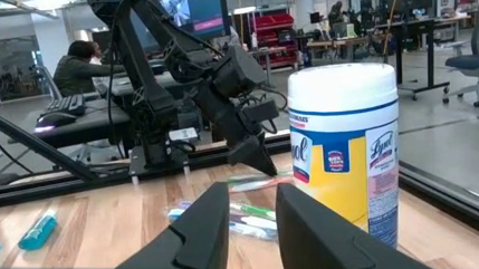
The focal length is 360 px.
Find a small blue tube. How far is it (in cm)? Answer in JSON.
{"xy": [35, 238], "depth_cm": 53.6}
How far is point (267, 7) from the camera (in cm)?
534.3
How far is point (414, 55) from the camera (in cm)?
564.5
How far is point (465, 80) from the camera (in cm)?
478.8
